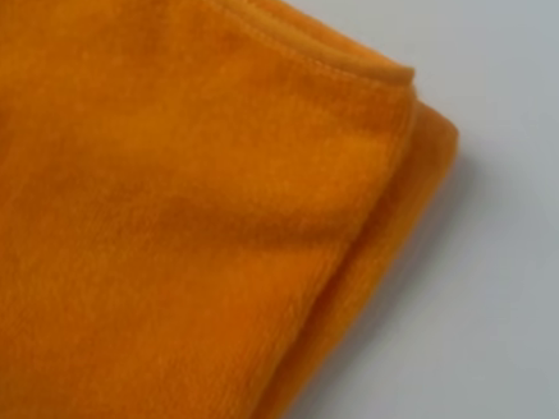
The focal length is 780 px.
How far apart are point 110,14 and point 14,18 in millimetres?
28

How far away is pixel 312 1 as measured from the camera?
244mm

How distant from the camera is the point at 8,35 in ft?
0.752

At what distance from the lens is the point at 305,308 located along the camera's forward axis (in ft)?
0.721

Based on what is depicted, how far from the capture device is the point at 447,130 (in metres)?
0.230

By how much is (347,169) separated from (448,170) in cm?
3.0

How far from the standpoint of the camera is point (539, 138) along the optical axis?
0.787ft

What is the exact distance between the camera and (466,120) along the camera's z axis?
9.44 inches

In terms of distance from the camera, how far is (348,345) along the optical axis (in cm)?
22.6

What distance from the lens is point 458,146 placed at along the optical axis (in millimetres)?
238

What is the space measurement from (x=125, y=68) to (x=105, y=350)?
0.273 feet

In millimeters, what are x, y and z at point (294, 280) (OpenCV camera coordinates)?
(4, 20, 221)

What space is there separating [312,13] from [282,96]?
0.099ft

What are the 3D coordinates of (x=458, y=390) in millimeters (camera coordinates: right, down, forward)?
(52, 52, 227)

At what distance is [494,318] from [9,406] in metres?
0.140

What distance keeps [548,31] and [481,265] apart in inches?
2.95

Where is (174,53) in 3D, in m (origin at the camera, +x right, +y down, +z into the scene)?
(-0.031, -0.047, 0.233)

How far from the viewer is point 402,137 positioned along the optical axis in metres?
0.226
